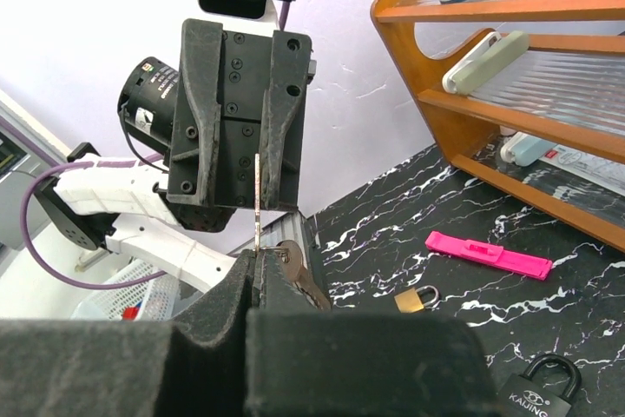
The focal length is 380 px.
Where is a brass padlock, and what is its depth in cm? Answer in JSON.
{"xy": [404, 303], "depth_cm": 51.4}
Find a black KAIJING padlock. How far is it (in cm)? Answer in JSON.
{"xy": [528, 400], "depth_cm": 34.5}
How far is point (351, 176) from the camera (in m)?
0.813
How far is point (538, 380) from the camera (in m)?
0.372
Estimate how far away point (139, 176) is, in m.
0.398
